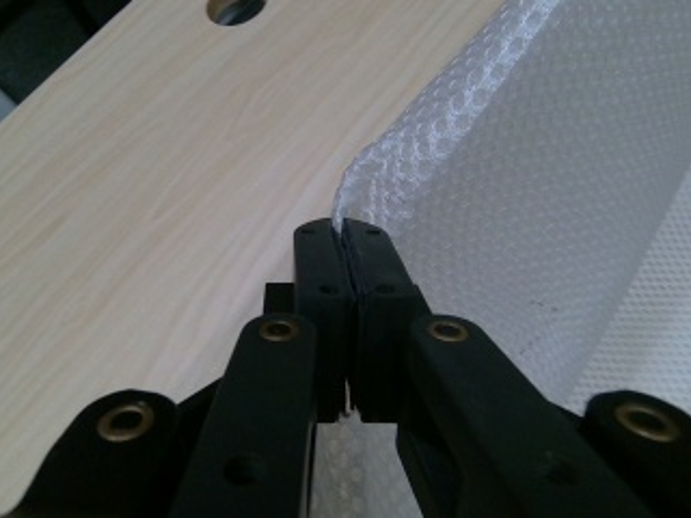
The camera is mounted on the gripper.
Please tell me the depth of pixel (9, 20) as seen from the camera. Tell me briefly.
Answer: Roughly 1.521 metres.
So is pixel (309, 268) further from the camera than 0.07 metres, would you say? True or false?
Answer: True
From this vantage point, how far off is pixel (78, 156)? Tell me briefly.
Answer: Maybe 0.317 metres.
